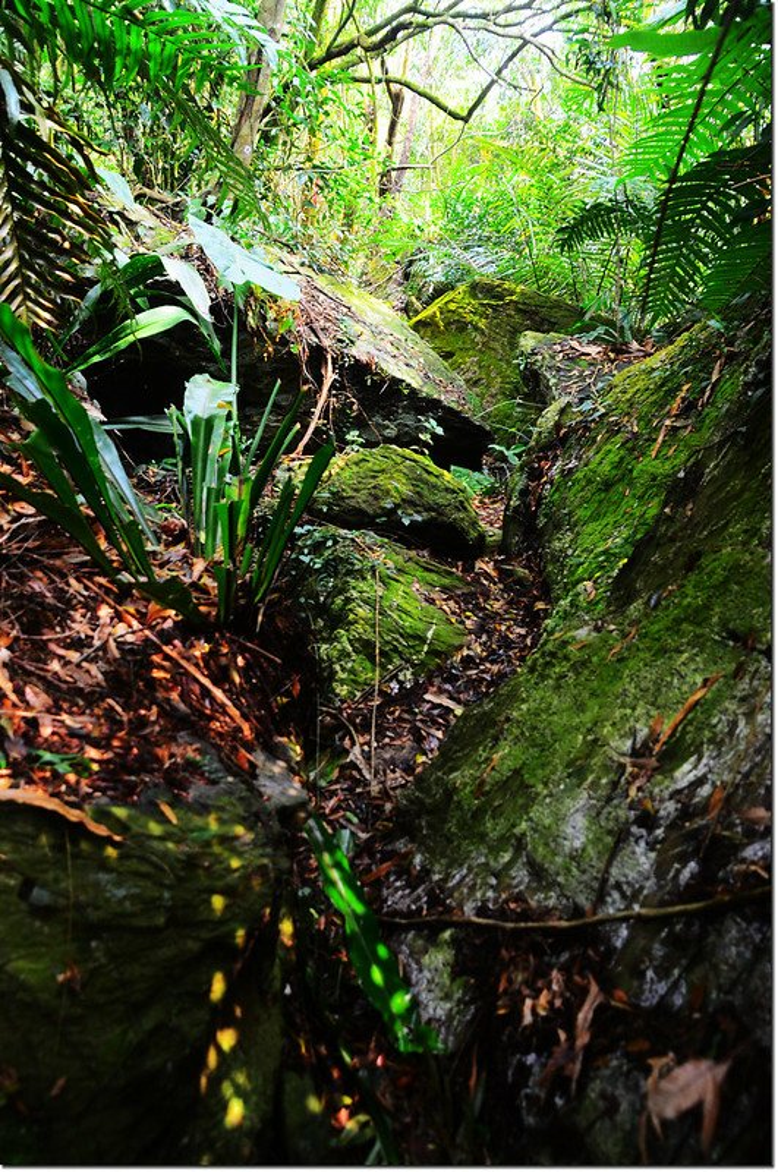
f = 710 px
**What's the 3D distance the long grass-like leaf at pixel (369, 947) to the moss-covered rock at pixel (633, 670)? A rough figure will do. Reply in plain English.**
Straight-line distance, the long grass-like leaf at pixel (369, 947) to the moss-covered rock at pixel (633, 670): 0.8 meters.

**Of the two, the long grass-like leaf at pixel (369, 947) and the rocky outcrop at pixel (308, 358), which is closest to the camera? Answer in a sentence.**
Weighing the long grass-like leaf at pixel (369, 947) against the rocky outcrop at pixel (308, 358) for camera distance, the nearer is the long grass-like leaf.

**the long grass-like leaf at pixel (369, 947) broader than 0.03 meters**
yes

